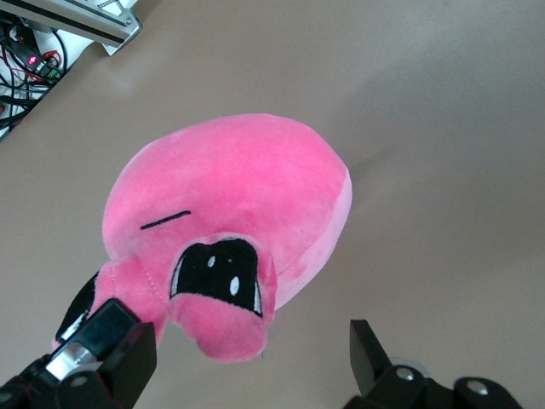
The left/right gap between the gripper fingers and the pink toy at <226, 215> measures 2.3 centimetres to the left.
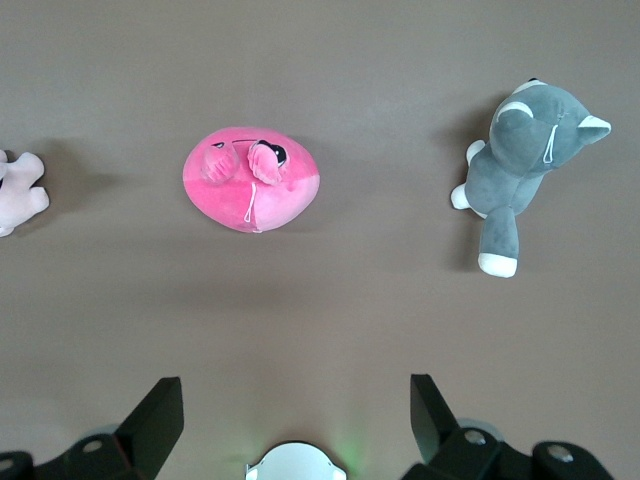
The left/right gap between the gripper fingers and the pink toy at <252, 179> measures 7.2 centimetres to the left.
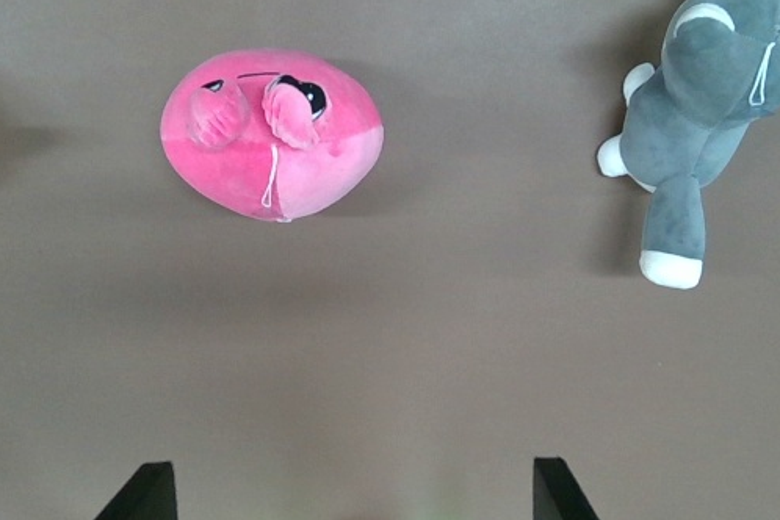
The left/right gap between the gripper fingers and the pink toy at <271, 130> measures 7.6 centimetres to the left.
